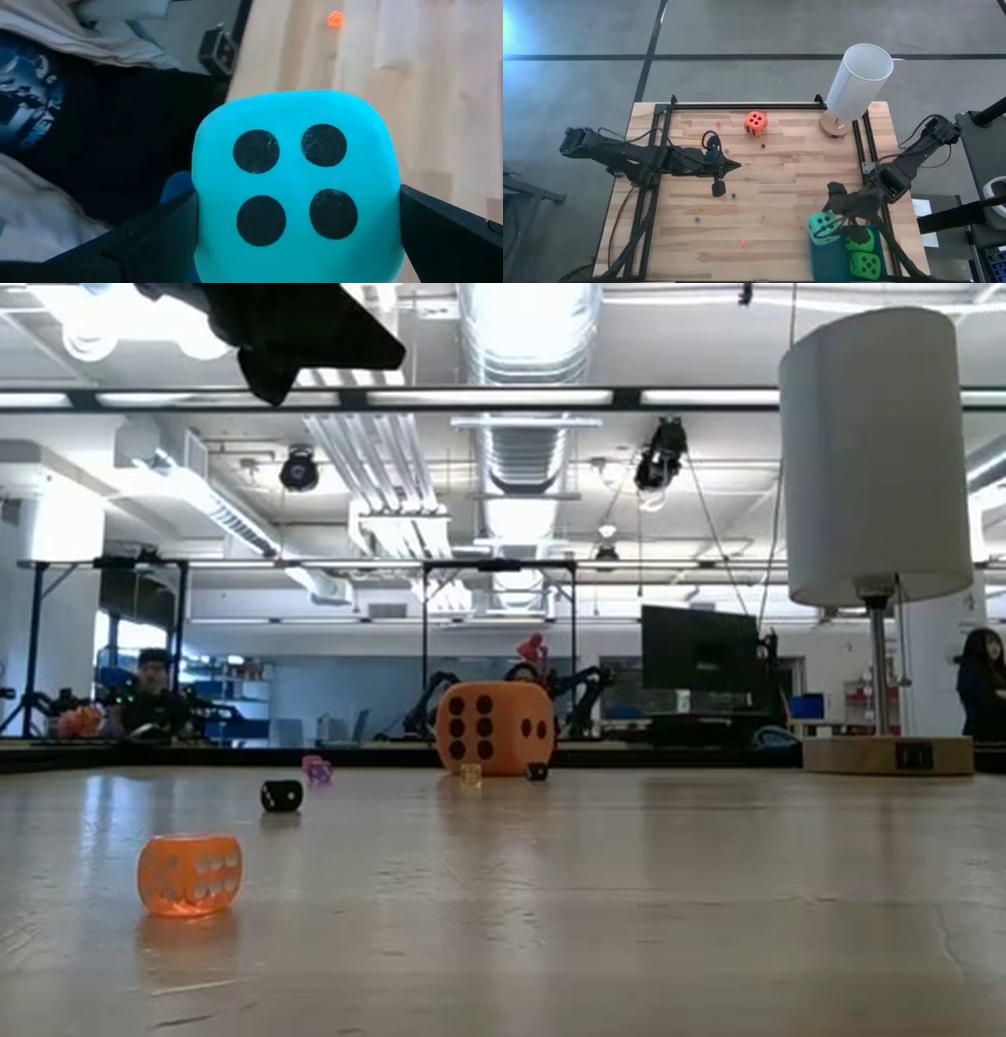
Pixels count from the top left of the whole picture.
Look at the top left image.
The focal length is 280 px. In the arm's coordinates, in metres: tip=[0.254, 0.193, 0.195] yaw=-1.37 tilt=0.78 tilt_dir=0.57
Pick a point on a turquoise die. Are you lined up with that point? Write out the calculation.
Turquoise die: at (295, 195)
Where the gripper would land, going straight down: (303, 202)
Gap right in the picture ≈ 0.000 m
Gap up in the picture ≈ 0.001 m
Picture right, in the arm's axes = (cos(yaw), sin(yaw)) = (cos(-1.37), sin(-1.37)) = (0.199, -0.980)
Picture up, in the arm's axes = (-sin(yaw), cos(yaw)) = (0.980, 0.199)
Move = gap right × picture right + gap up × picture up = 0.000 × (0.199, -0.980) + 0.001 × (0.980, 0.199) = (0.001, 0.000) m
Target = tip + move = (0.254, 0.193) + (0.001, 0.000) = (0.255, 0.193) m
Distance to move = √(0.001² + 0.000²) = 0.001 m
Lined up (within 0.02 m)? 0.001 < 0.02, so yes
